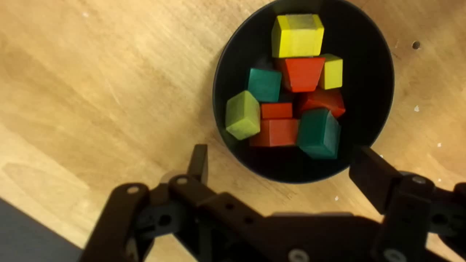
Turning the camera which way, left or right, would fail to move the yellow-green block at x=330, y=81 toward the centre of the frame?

left

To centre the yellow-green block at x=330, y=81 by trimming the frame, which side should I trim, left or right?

left

